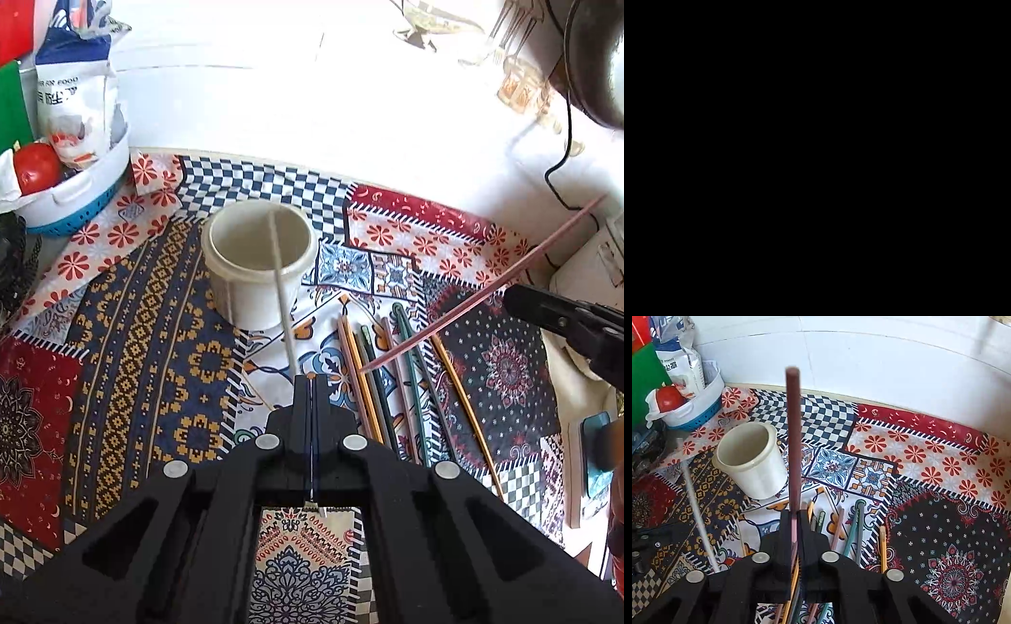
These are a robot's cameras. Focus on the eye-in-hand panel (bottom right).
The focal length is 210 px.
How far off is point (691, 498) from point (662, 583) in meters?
0.18

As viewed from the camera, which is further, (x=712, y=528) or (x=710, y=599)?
(x=712, y=528)

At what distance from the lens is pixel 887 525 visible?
0.917 ft

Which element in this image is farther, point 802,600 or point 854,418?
point 854,418

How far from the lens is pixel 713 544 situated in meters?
0.29

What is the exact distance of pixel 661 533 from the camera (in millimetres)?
140

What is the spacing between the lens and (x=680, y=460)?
0.38 metres

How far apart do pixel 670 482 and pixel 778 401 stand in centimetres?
30.9

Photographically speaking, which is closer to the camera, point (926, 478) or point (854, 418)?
point (926, 478)

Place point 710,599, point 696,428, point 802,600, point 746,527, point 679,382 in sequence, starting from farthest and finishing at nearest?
1. point 696,428
2. point 679,382
3. point 746,527
4. point 802,600
5. point 710,599

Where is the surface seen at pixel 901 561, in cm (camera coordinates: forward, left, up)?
(24.8, -11.1, -12.2)

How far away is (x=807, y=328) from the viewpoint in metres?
0.29

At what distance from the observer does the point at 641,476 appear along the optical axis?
1.085ft

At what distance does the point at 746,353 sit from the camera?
381 mm

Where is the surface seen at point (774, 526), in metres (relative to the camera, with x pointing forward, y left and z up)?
(0.298, 0.068, -0.085)

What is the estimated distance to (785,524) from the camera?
101 millimetres

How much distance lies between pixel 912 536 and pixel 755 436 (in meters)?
0.27

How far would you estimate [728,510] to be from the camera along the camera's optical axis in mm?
318

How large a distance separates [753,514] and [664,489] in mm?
242

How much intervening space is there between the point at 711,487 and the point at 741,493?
7.0 cm

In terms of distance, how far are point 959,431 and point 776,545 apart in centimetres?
35.4

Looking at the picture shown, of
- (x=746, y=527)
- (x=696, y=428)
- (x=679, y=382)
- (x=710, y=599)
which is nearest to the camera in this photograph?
(x=710, y=599)

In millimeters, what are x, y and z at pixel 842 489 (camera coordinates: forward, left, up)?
(322, -33, -30)
